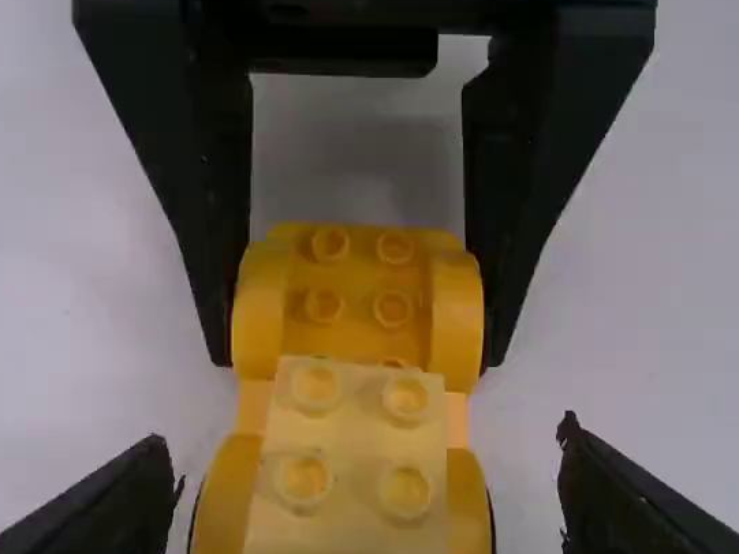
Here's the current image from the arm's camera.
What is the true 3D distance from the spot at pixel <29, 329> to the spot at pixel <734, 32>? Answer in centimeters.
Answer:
Close to 26.1 cm.
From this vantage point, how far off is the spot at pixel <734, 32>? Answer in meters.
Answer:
Depth: 0.199 m.
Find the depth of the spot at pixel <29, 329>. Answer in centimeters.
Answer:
Maybe 14.5 cm.
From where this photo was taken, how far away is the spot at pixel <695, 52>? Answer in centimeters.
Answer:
Depth: 19.5 cm.
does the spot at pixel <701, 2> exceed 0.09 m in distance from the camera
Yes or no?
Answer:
Yes
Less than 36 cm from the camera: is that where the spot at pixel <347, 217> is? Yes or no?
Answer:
Yes
